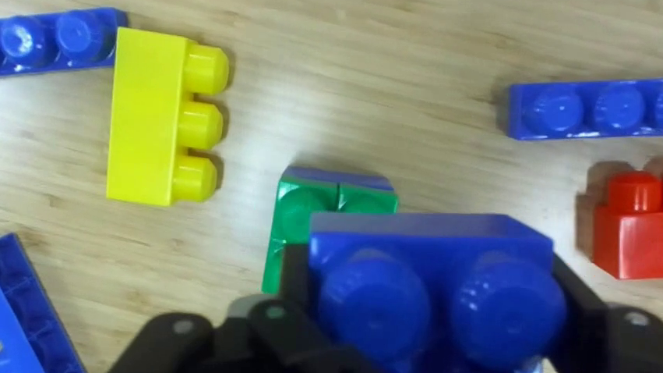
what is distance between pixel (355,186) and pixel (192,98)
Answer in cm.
11.2 centimetres
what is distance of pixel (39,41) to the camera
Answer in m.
0.313 metres
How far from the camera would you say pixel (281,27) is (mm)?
342 millimetres
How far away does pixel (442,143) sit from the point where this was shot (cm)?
35.1 centimetres
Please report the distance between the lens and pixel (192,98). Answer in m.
0.336 metres
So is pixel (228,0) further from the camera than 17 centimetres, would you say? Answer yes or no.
yes
